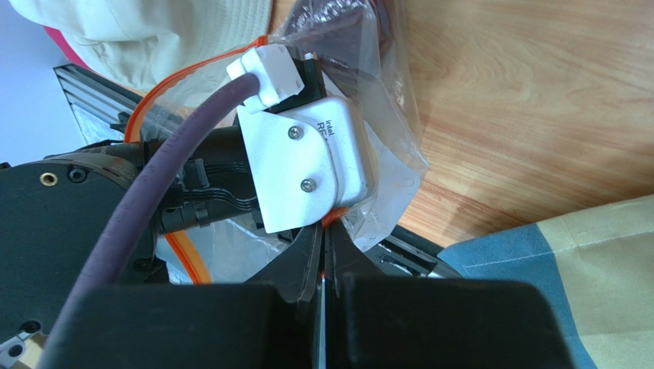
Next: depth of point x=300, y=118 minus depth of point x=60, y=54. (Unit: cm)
-50.1
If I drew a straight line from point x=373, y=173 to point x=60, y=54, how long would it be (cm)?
75.4
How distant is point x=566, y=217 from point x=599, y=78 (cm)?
8.5
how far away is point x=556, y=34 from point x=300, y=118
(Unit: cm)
17.9
